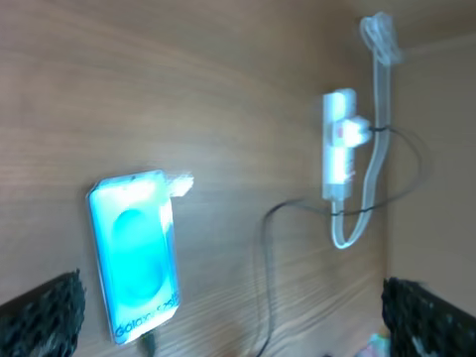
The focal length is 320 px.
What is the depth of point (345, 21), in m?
0.681
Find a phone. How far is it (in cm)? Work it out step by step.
Location: (128, 198)
Opposite edges: (125, 176), (149, 331)
Apparent size = √((149 - 125)² + (331 - 176)²) = 157 px
True size ≈ 15.1 cm
Distance = focal length × true size / apparent size = 320 × 15.1 / 157 = 30.8 cm
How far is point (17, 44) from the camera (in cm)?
23.2
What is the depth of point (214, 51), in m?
0.385
